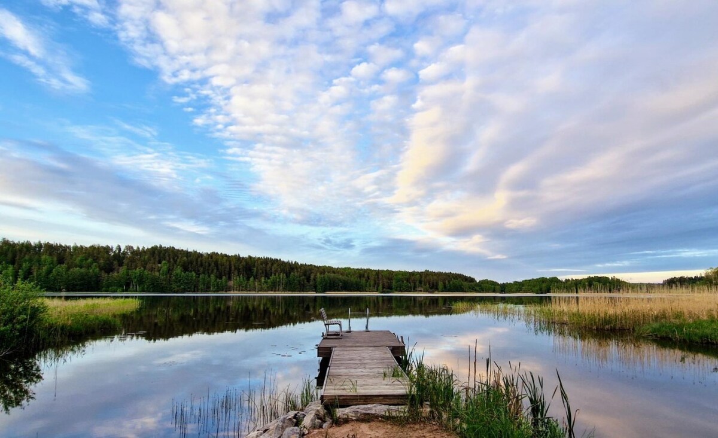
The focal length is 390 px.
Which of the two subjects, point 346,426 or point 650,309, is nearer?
point 346,426

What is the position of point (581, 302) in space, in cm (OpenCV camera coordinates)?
(1625, 609, 2869)

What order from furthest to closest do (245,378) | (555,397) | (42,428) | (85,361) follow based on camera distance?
(85,361) > (245,378) > (555,397) > (42,428)

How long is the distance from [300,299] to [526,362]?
65.5 meters

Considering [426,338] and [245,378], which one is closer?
[245,378]

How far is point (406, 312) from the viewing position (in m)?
46.1

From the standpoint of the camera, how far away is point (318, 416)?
7656mm

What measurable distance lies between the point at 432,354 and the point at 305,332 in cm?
1113

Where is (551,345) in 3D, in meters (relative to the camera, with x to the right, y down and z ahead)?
(10.62, 6.99, 21.72)

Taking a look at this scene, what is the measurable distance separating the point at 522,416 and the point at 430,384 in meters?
2.12

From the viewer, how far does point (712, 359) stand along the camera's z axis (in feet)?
55.5

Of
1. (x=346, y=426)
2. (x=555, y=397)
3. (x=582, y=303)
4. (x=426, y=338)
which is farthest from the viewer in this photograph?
(x=582, y=303)

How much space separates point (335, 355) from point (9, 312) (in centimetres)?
1453

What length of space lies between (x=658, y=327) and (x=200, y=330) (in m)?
29.0

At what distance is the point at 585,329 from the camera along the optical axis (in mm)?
26375

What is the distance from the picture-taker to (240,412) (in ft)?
34.5

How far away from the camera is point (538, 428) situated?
7.08 metres

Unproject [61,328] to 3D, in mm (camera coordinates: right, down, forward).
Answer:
(-16635, 6136, 21984)

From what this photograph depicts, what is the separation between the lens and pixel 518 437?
6.03 metres

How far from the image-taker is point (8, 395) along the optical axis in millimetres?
12070

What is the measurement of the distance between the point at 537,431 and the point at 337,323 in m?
12.4

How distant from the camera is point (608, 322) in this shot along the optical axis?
84.2 feet

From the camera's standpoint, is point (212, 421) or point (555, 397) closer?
point (212, 421)
